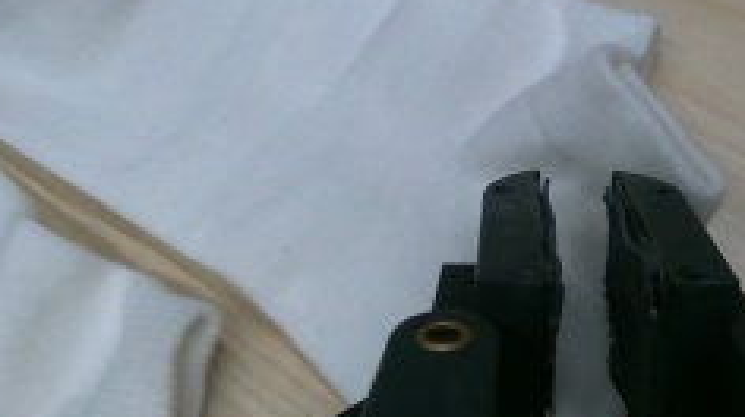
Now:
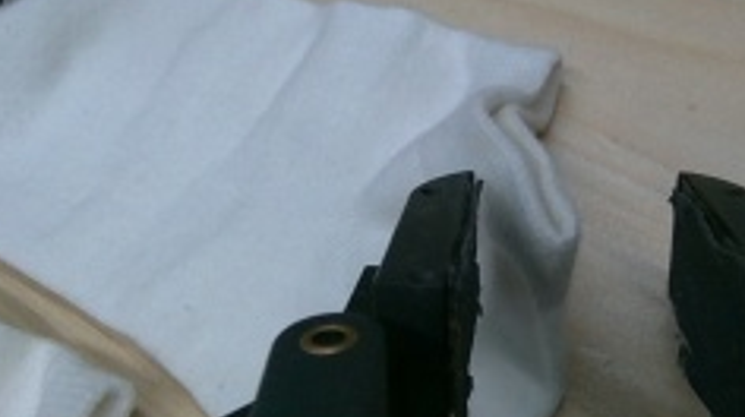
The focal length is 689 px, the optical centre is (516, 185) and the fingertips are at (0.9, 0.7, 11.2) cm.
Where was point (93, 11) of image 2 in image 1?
out of view
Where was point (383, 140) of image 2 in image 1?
[485, 93]
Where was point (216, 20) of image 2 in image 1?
out of view
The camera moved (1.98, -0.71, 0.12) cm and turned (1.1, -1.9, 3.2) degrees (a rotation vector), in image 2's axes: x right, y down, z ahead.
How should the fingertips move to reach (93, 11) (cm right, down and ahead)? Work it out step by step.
Match in image 1: out of view, so can't triangulate
Estimated depth ~ 15.8 cm
Right of the camera = (x - centre x) * depth / focal length = (93 - 516) * 15.8 / 689 = -9.7 cm
Down from the camera = (y - centre y) * depth / focal length = (11 - 185) * 15.8 / 689 = -4.0 cm
From the fingertips = (right, down, depth) - fingertips = (-9.7, -4.0, 15.8) - (0.9, 0.7, 11.2) = (-10.6, -4.7, 4.6) cm
Is that point where the fingertips would close? no
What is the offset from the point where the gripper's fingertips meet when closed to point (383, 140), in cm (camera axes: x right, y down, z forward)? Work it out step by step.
Match in image 1: (485, 93)
Lens distortion: small
With the camera's turn undone = (485, 93) rotated by (-1.1, 1.9, -3.2) degrees = (503, 108)
Parallax in x = 503 - 383 = 120 px
Pixels from centre = 503 - 516 = -13 px
Depth = (focal length * move right - pixels from centre * move ahead) / parallax = (689 * 1.98 - (-13) * 0.12) / 120 = (1364.22 - (-1.56)) / 120 = 1365.78 / 120 = 11.4 cm
Right of the camera = (x - centre x) * depth / focal length = (383 - 516) * 11.4 / 689 = -2.2 cm
Down from the camera = (y - centre y) * depth / focal length = (140 - 185) * 11.4 / 689 = -0.7 cm
From the fingertips = (right, down, depth) - fingertips = (-2.2, -0.7, 11.4) - (0.9, 0.7, 11.2) = (-3.1, -1.4, 0.2) cm
Is that point where the fingertips would close? maybe
